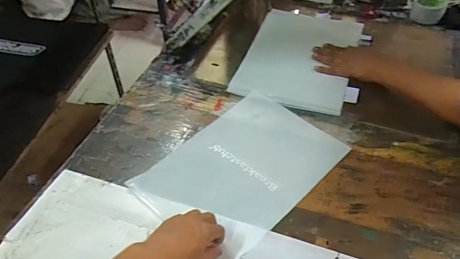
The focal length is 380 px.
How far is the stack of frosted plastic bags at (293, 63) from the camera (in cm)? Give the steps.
Edges: (234, 73), (344, 100)
Actual span ≈ 27.2 cm
Span in pixels = sqrt((344 - 234)^2 + (100 - 73)^2) = 113 px
Distance = focal length * actual span / span in pixels = 380 * 27.2 / 113 = 91.5 cm
